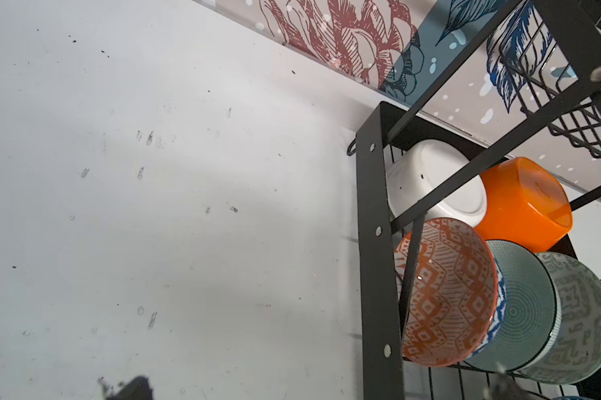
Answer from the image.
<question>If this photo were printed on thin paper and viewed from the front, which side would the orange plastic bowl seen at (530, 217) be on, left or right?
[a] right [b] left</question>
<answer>a</answer>
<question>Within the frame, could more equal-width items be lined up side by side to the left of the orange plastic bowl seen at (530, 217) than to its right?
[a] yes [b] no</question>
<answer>a</answer>
